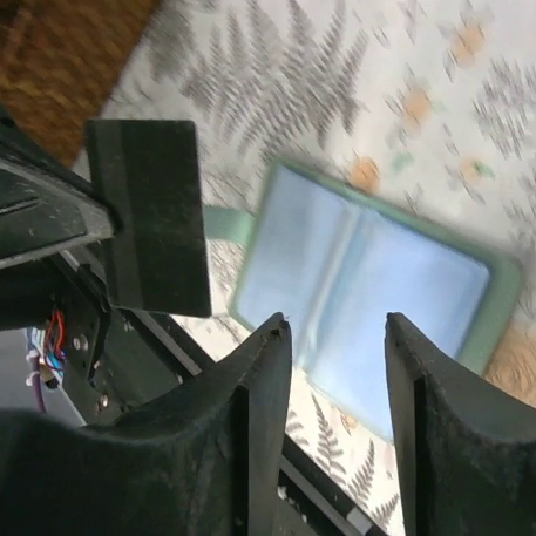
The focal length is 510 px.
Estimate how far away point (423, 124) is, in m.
0.233
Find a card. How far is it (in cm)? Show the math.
Pixel: (153, 214)
Opposite edges: (139, 120), (156, 311)
Span in pixels = sqrt((156 - 139)**2 + (311 - 120)**2) = 192 px
Actual span ~ 8.1 cm
Depth = focal length * actual span / span in pixels = 510 * 8.1 / 192 = 21.5 cm
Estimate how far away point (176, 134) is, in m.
0.199
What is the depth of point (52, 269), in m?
0.465
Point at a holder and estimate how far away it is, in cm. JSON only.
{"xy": [366, 278], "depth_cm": 24.7}
